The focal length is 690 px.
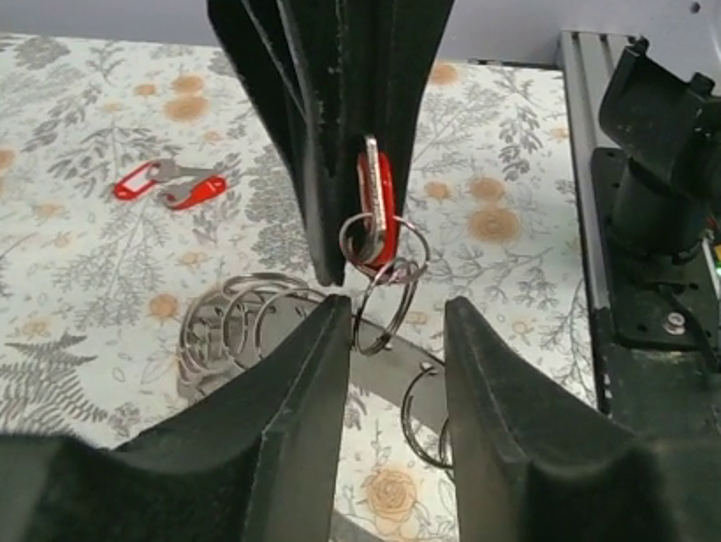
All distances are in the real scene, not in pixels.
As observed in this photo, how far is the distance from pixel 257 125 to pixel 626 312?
0.348m

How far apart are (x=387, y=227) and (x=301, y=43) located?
38mm

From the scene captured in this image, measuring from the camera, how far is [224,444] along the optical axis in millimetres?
76

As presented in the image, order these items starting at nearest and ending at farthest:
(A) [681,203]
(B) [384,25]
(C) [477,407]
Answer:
(C) [477,407]
(B) [384,25]
(A) [681,203]

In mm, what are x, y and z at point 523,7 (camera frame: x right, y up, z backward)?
(172, 278, -694)

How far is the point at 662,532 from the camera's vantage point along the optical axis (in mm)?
34

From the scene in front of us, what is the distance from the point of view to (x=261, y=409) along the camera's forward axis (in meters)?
0.089

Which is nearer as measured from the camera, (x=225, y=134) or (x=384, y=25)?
(x=384, y=25)

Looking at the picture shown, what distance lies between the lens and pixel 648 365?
0.416 meters

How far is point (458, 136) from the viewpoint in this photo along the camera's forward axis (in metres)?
0.585

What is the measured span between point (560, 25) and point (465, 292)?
39.3 centimetres

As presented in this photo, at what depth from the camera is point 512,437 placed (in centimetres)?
7.6

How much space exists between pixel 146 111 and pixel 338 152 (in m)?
0.539

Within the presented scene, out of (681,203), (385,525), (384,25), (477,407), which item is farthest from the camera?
(681,203)

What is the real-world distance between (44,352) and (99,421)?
0.068 m

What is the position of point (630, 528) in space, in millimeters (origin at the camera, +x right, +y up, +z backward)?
(15, -15, -38)

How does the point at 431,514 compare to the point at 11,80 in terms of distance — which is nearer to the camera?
the point at 431,514

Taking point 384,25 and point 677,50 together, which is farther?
point 677,50

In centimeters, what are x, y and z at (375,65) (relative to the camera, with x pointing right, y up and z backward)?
(0.3, 3.9, -12.7)

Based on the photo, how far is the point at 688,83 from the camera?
361 millimetres

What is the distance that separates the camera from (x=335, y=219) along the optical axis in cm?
13.9

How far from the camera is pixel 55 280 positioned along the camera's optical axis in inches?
19.09
